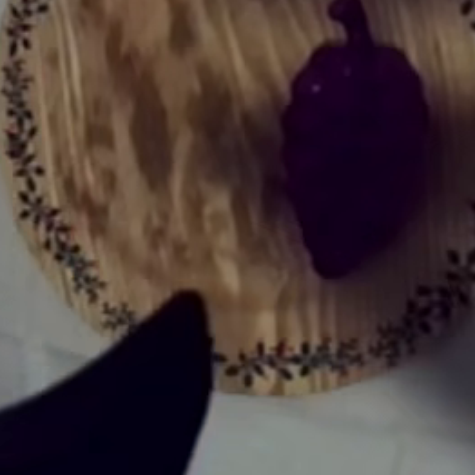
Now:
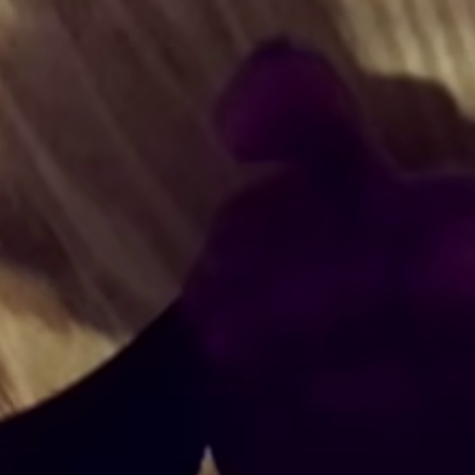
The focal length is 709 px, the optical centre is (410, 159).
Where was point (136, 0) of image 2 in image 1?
[291, 1]
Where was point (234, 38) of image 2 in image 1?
[323, 19]
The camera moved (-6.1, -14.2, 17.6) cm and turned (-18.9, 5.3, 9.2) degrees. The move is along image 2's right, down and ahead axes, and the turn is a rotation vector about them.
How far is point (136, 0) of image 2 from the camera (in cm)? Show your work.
Match in image 1: (291, 1)
Lens distortion: too large to triangulate
Depth by eye ~ 11.5 cm
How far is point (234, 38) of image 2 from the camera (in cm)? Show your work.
Match in image 1: (323, 19)
Lens distortion: too large to triangulate
Depth by eye ~ 11.7 cm
